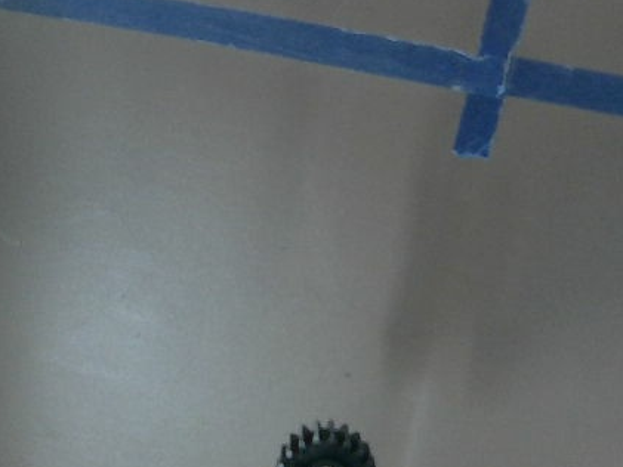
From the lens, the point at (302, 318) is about 8.1 inches away.
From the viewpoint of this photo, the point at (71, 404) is 8.6 inches away.
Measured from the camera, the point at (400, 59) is 7.5 inches away.
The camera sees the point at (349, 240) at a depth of 7.9 inches.
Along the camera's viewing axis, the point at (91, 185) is 8.1 inches out.
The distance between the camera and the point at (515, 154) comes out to 7.6 inches.
